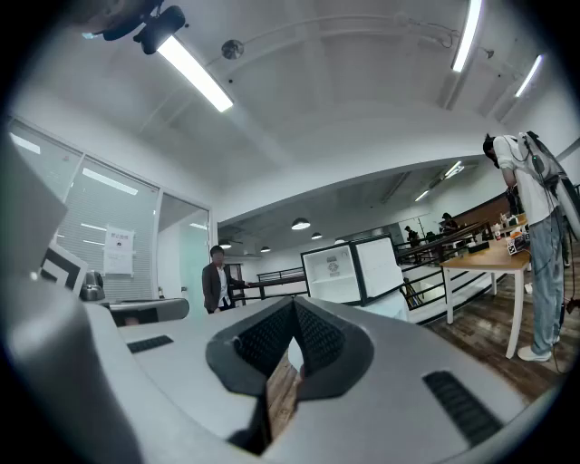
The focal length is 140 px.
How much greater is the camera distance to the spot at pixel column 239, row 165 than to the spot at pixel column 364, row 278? 1.62 meters
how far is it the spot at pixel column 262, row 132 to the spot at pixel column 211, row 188 1.45 meters
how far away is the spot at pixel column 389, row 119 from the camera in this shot 1.68 meters
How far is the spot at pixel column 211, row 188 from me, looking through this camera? 2.30 meters
